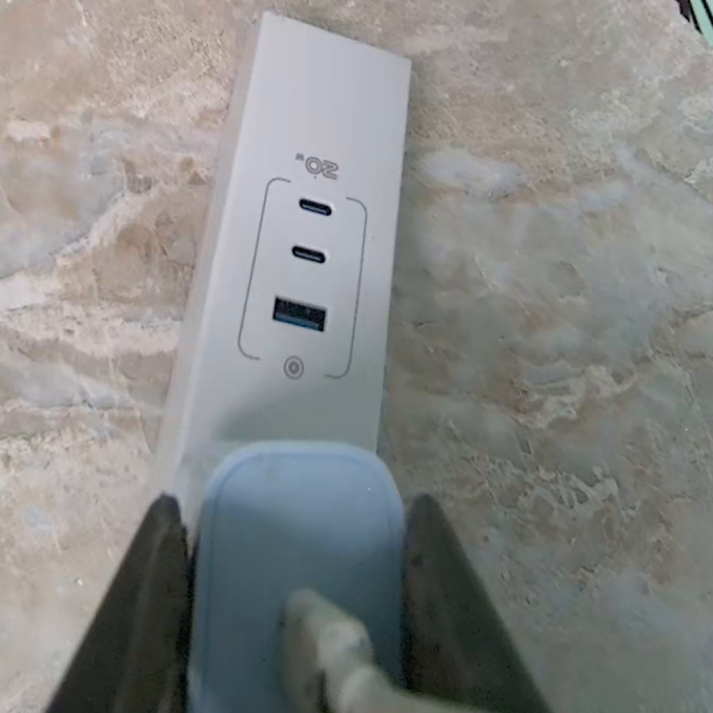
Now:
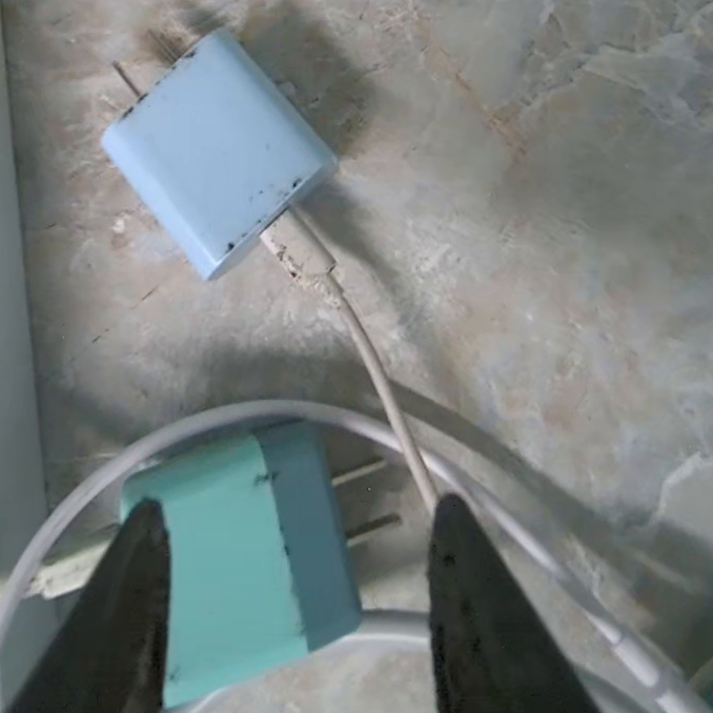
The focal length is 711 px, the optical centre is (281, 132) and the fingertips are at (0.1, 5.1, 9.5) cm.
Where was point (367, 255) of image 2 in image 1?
[666, 699]
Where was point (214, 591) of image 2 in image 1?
out of view
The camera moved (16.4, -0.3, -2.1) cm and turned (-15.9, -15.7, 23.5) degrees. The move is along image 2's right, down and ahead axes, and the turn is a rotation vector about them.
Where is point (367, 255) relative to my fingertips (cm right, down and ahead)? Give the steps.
Same point in image 1: (666, 699)
Lens distortion: small
Without the rotation = (666, 699) rotated by (15.9, 15.7, -23.5) degrees = (1069, 282)
Shift in x = 1069 − 367 = 702 px
Pixels from centre = 1069 − 281 = 788 px
Depth = (focal length × move right − pixels from centre × move ahead) ÷ shift = (711 × 16.4 − 788 × (-2.1)) ÷ 702 = (11660.4 − (-1654.8)) ÷ 702 = 13315.2 ÷ 702 = 19.0 cm
Right of the camera ≈ 2.3 cm
Down from the camera ≈ 3.1 cm
Offset = (right, down, depth) − fingertips = (2.3, 3.1, 19.0) − (0.1, 5.1, 9.5) = (2.2, -2.0, 9.5) cm
Would the fingertips close on that exact spot? no
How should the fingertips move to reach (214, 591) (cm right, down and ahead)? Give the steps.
Same point in image 1: out of view, so can't triangulate
Estimated depth ≈ 15.6 cm
Right of the camera ≈ -1.5 cm
Down from the camera ≈ 9.4 cm
Offset = (right, down, depth) − fingertips = (-1.5, 9.4, 15.6) − (0.1, 5.1, 9.5) = (-1.6, 4.3, 6.1) cm
Would the fingertips close on that exact spot? no
